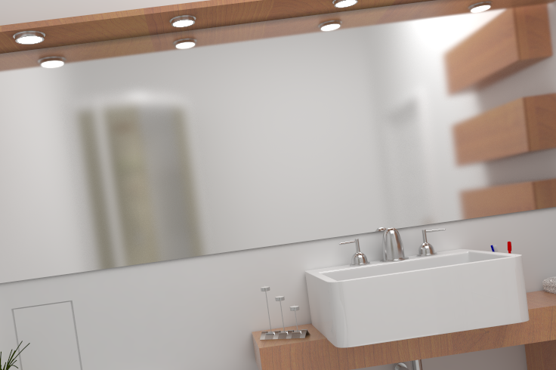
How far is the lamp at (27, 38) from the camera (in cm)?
242.5
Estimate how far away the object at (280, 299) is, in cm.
248.7
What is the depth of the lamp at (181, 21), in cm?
248.0
